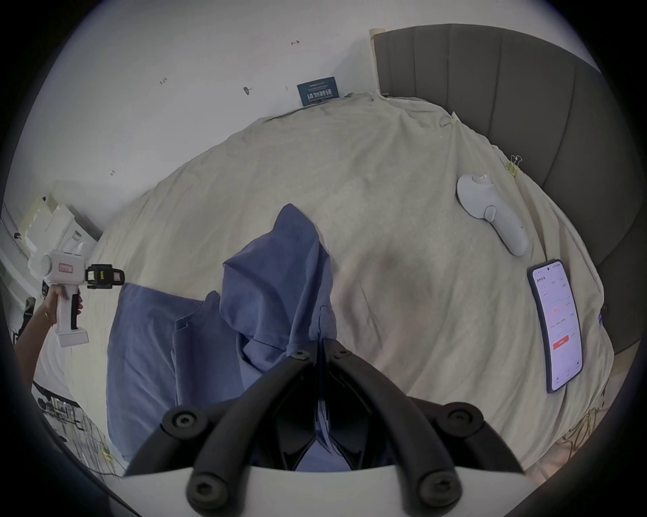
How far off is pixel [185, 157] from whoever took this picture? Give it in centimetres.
74.5 centimetres
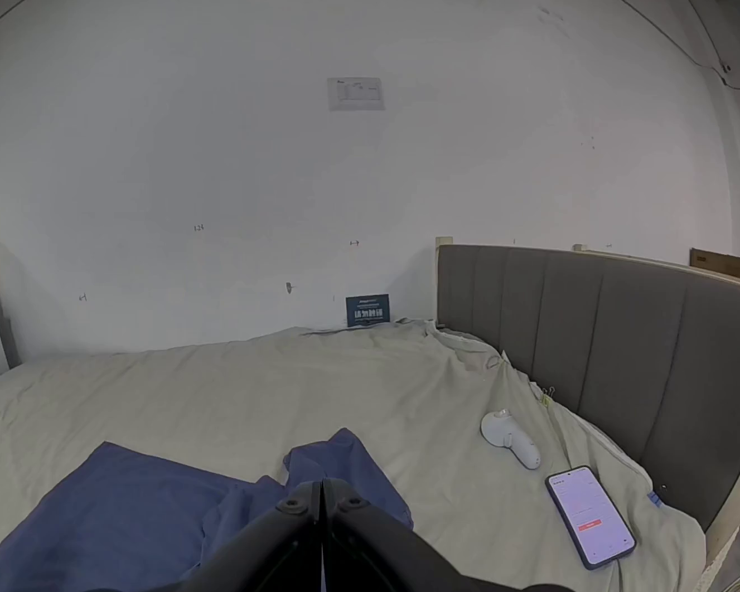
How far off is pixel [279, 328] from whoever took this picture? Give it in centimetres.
122.7 centimetres
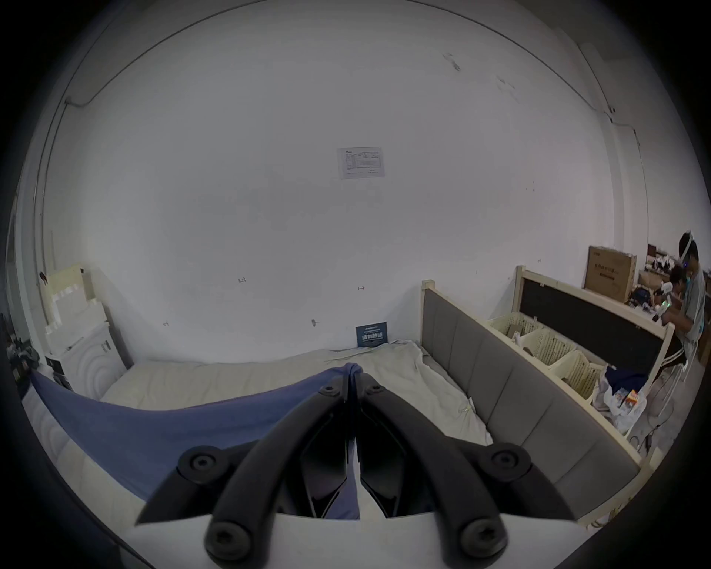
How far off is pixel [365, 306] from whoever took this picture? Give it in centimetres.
111.1 centimetres
